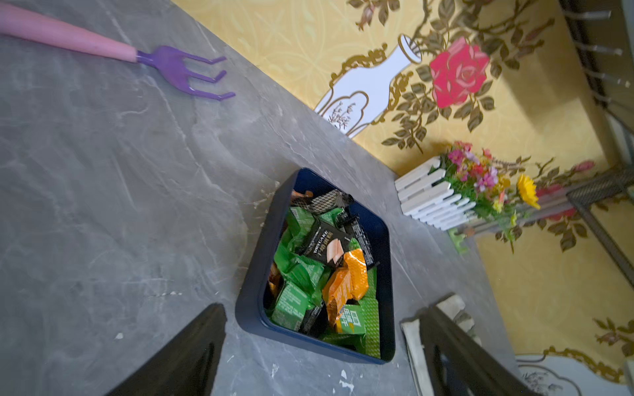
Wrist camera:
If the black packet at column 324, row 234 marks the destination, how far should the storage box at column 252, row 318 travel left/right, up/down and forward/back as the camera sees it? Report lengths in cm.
6.8 cm to the right, 6.1 cm up, 5.7 cm forward
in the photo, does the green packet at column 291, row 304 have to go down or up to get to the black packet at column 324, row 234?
Up
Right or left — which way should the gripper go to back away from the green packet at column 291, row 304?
Right
